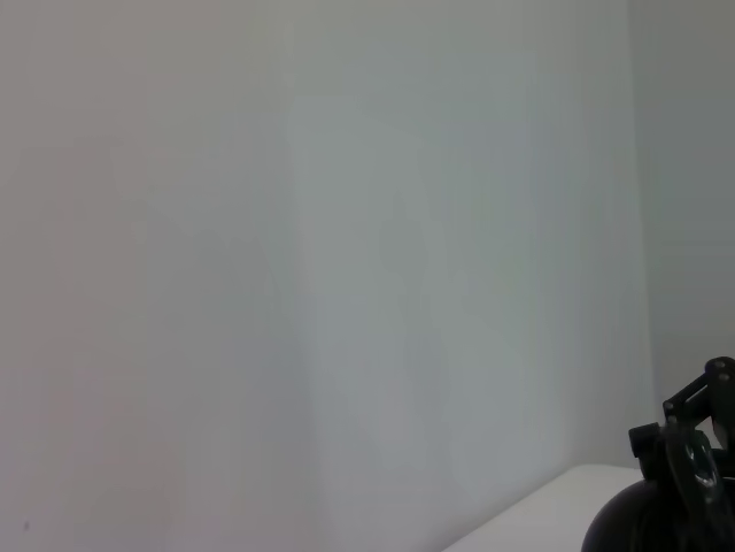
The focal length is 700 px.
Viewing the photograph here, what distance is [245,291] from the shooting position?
0.522 meters

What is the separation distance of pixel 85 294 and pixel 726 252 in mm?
836

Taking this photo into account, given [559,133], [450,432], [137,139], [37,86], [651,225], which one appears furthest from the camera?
[651,225]

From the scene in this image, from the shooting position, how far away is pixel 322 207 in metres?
0.578

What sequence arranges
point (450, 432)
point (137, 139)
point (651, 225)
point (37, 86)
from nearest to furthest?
point (37, 86) < point (137, 139) < point (450, 432) < point (651, 225)

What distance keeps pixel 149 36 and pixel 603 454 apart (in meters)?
0.765

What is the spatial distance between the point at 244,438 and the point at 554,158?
525mm

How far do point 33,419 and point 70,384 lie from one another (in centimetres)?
2.8

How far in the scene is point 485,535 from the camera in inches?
27.97

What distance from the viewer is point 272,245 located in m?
0.541

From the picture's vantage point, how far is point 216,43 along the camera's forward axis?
0.505 meters

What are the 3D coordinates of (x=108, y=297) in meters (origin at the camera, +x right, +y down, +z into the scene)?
(-0.160, 0.012, 0.447)

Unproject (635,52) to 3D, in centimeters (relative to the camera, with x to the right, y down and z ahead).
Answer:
(38.3, -31.5, 98.1)

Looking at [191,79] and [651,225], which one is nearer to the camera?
[191,79]

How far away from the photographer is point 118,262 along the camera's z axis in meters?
0.452

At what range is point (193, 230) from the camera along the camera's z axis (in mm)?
491

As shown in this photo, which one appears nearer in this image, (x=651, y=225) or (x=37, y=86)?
(x=37, y=86)

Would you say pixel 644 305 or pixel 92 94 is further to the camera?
pixel 644 305

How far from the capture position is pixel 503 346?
767mm

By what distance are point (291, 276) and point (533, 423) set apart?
39.9 centimetres

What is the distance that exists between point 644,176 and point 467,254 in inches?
16.28

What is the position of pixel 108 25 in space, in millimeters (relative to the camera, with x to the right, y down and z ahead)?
(-159, -161, 448)

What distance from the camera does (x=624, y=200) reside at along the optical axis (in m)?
0.972
